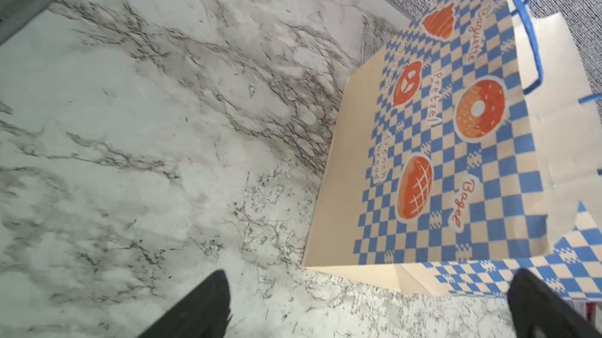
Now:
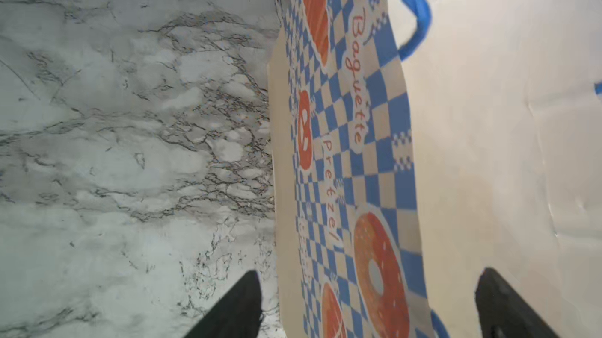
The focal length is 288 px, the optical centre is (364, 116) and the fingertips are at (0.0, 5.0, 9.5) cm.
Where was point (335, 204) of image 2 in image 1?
[437, 103]
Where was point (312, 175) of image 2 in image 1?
[414, 100]
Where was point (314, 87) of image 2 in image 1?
[430, 53]
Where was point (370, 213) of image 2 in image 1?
[479, 81]
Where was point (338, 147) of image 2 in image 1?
[449, 71]
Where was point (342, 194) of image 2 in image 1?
[449, 92]
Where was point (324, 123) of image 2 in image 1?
[438, 65]
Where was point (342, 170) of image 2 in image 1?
[452, 80]
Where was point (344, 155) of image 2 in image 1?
[455, 72]
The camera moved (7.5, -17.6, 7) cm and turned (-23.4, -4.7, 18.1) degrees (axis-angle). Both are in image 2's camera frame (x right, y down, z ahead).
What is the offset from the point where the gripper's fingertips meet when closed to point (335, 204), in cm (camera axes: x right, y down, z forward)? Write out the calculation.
Same point in image 1: (437, 103)
Lens distortion: small
Without the rotation = (437, 103) rotated by (23.4, 4.7, -18.1) degrees = (445, -56)
Disparity in y = -56 - 204 = -260 px
Pixels from centre = -56 - 116 = -172 px
Depth = (focal length × move down - pixels from centre × move ahead) / disparity = (288 × (-17.6) - (-172) × 7) / (-260) = (-5068.8 - (-1204)) / (-260) = -3864.8 / (-260) = 14.9 cm
Right of the camera ≈ -1.5 cm
Down from the camera ≈ 4.3 cm
From the fingertips = (right, down, depth) - fingertips = (-1.5, 4.3, 14.9) - (0.0, 5.0, 9.5) = (-1.5, -0.7, 5.4) cm
Between the fingers? no
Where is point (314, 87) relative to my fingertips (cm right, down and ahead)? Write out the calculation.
Same point in image 1: (430, 53)
Lens distortion: small
Without the rotation = (430, 53) rotated by (23.4, 4.7, -18.1) degrees = (423, -121)
Disparity in y = -121 - 87 = -208 px
Pixels from centre = -121 - 116 = -237 px
Depth = (focal length × move down - pixels from centre × move ahead) / disparity = (288 × (-17.6) - (-237) × 7) / (-208) = (-5068.8 - (-1659)) / (-208) = -3409.8 / (-208) = 16.4 cm
Right of the camera = (x - centre x) × depth / focal length = (314 - 364) × 16.4 / 288 = -2.8 cm
Down from the camera = (y - centre y) × depth / focal length = (87 - 116) × 16.4 / 288 = -1.7 cm
From the fingertips = (right, down, depth) - fingertips = (-2.8, -1.7, 16.4) - (0.0, 5.0, 9.5) = (-2.8, -6.7, 6.9) cm
Between the fingers? no
